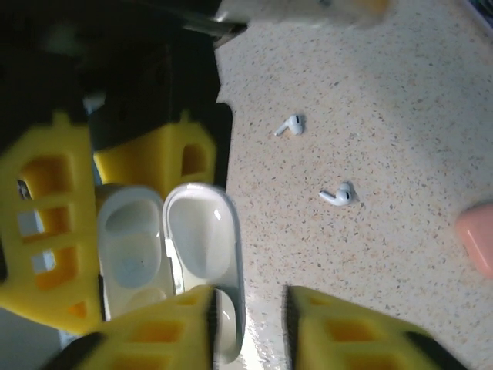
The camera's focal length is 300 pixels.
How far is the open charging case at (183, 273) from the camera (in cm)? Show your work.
Physical span ≈ 3.8 cm
Edge pixels: (103, 276), (242, 271)
Span in the image = √((242 - 103)² + (276 - 271)²) = 139 px
Distance from the camera = focal length · physical span / span in the image = 300 · 3.8 / 139 = 8.2 cm
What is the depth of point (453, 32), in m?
0.30
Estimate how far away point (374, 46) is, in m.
0.32
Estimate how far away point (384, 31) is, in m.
0.32
